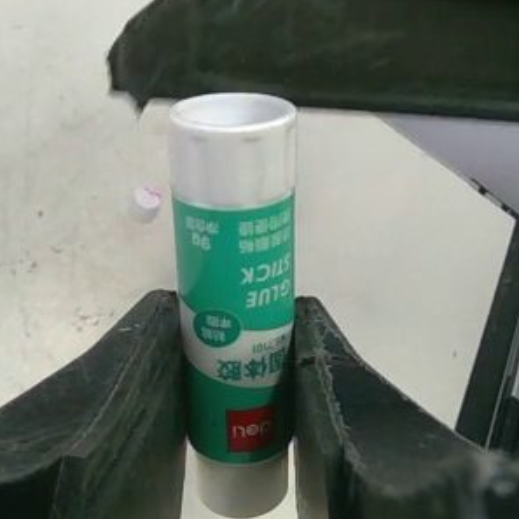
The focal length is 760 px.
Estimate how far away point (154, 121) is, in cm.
60.9
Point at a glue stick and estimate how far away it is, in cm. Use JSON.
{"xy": [233, 130], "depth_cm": 10.7}
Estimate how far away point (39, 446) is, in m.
0.075
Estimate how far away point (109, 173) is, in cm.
56.2
